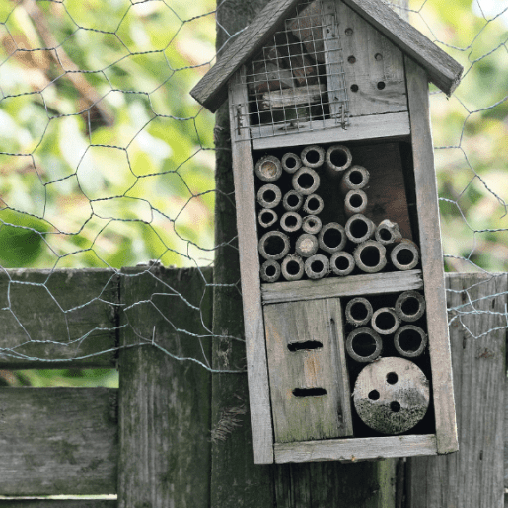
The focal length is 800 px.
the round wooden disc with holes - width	1.7 inches
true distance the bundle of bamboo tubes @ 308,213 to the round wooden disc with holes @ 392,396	4.5 inches
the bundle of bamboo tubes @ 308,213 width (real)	4.2 inches
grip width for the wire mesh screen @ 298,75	2.3 inches
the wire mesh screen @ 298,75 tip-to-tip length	3.4 inches
